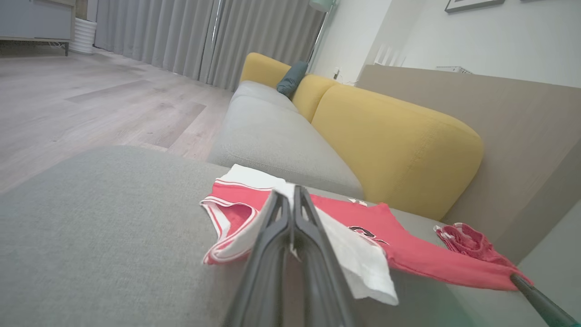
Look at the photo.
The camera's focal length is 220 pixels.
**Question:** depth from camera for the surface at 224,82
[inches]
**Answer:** 139.2 inches.

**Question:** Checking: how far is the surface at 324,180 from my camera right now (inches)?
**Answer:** 30.2 inches.

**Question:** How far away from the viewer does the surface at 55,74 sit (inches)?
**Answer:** 63.8 inches.

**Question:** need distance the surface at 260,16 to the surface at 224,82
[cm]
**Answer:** 109.7 centimetres.

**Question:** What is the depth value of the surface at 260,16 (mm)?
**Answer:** 3215 millimetres.

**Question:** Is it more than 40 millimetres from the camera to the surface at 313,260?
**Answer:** Yes.

